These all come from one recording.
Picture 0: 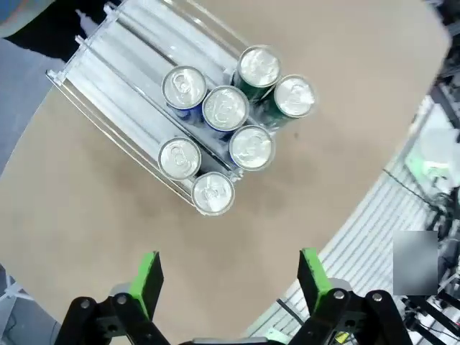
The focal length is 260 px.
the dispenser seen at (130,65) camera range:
39.4 cm
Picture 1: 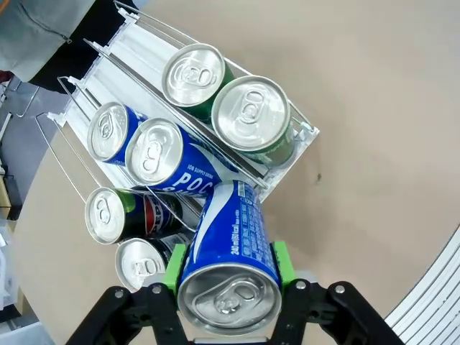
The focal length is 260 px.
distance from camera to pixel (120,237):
21.0 cm
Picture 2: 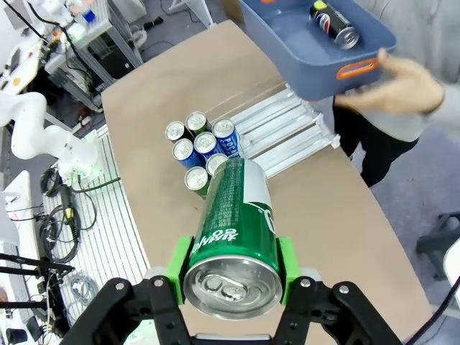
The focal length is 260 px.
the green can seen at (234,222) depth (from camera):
12.5 cm
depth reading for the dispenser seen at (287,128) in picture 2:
67.6 cm
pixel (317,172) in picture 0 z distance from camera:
45.0 cm
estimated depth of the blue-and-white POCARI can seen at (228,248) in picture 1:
11.4 cm
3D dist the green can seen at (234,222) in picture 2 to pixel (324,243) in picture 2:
51.6 cm
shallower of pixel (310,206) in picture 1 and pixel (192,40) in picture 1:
pixel (310,206) in picture 1
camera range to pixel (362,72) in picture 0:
44.1 cm
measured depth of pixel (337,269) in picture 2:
54.5 cm
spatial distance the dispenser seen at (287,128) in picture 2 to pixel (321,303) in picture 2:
62.2 cm
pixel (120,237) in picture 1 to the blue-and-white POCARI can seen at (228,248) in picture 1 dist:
13.8 cm
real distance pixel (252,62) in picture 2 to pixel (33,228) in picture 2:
117.8 cm
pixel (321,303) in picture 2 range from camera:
9.5 cm
